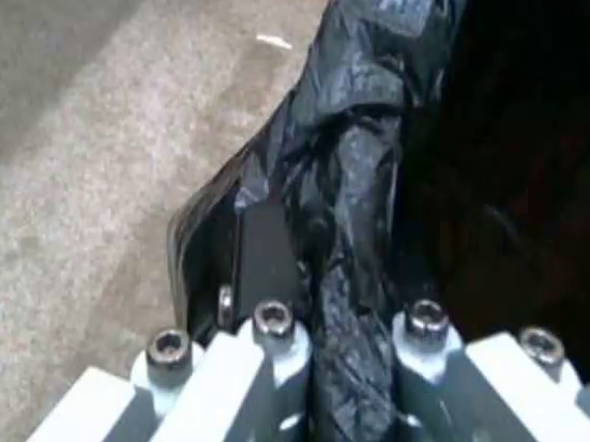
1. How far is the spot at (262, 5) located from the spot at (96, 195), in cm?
32.3 centimetres
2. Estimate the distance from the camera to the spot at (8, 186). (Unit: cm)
46.9 centimetres
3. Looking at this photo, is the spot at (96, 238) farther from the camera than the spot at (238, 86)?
nope
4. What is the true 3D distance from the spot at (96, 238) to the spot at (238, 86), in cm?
21.9 centimetres
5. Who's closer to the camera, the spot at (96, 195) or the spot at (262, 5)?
the spot at (96, 195)
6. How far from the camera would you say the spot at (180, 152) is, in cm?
52.9 centimetres
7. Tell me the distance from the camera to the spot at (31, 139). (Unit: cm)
50.4 centimetres
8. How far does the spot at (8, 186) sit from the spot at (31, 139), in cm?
5.1 centimetres
